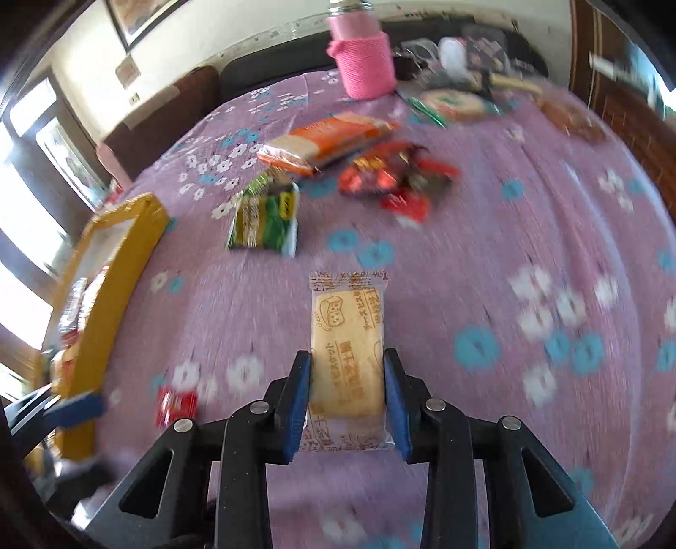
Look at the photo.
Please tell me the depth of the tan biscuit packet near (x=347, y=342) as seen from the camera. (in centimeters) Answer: Its depth is about 11.8 centimeters.
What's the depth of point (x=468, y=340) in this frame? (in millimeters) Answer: That's 124 millimeters.
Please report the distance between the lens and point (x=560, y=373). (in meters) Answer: 0.099 meters or so.
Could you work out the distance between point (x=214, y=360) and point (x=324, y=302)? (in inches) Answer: Roughly 3.5 inches.
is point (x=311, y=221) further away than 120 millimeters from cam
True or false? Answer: true
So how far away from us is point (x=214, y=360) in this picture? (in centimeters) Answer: Maybe 15.1 centimeters.
